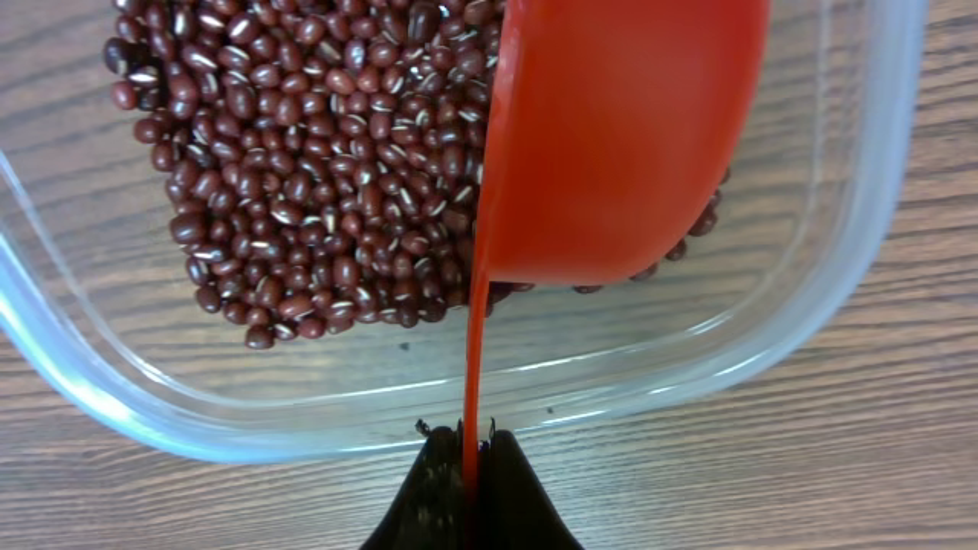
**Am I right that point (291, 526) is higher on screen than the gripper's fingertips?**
no

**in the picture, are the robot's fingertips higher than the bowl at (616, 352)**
no

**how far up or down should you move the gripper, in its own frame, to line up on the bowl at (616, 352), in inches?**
1 in down

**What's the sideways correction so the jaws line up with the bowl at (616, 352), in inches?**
2 in to the right

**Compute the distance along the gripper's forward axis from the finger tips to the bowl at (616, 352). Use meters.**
0.08 m

